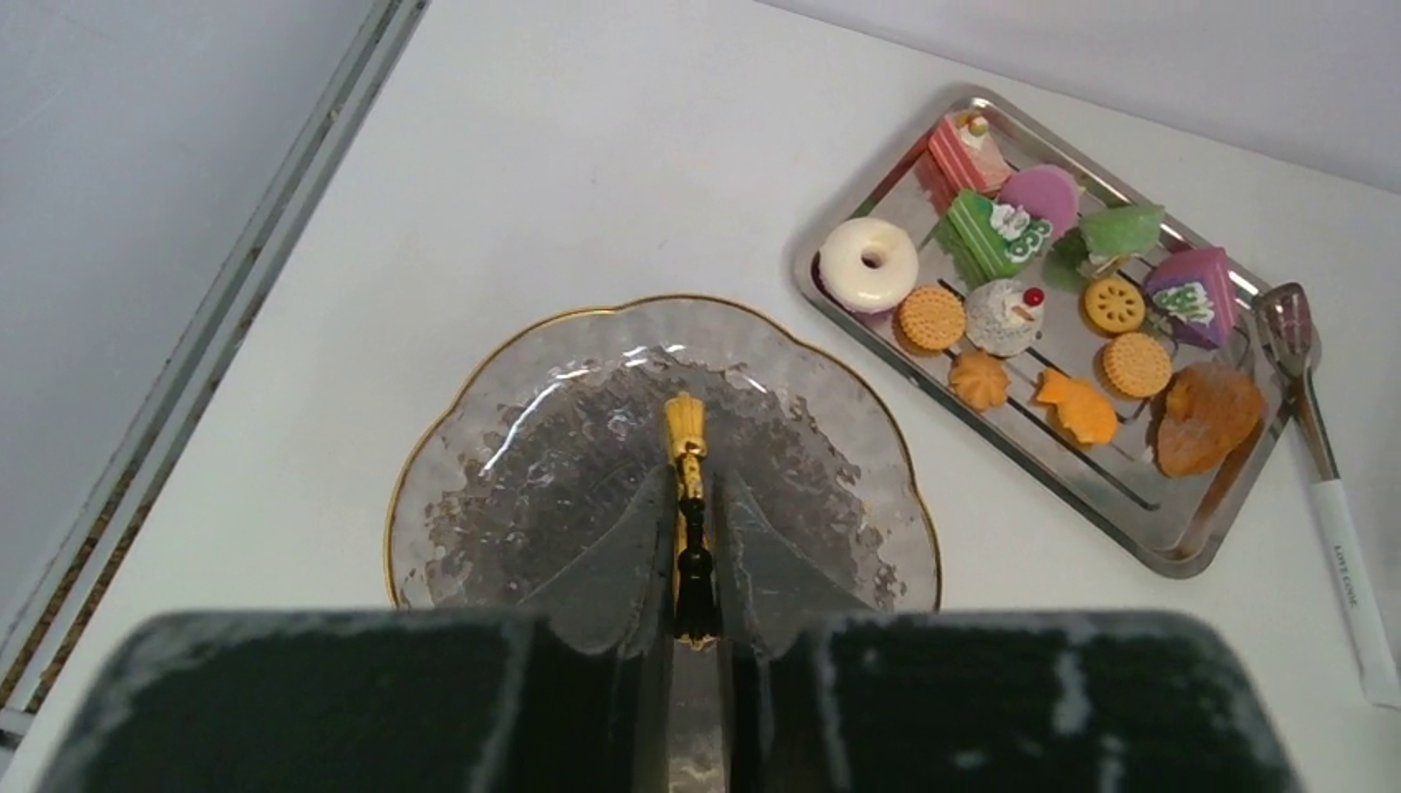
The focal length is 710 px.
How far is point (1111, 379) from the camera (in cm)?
50.9
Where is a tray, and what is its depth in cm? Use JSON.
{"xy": [1165, 516], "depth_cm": 48.6}
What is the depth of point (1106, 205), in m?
0.571
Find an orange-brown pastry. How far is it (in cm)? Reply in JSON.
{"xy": [1213, 412], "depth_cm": 49.1}
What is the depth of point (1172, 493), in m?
0.492
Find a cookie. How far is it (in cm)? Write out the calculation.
Location: (930, 318)
Opposite edges: (909, 295), (955, 342)
Span in pixels = sqrt((955 - 909)^2 + (342 - 295)^2) = 66 px
True span: about 4.6 cm
Depth = focal length * true span / span in pixels = 710 * 4.6 / 66 = 49.5 cm
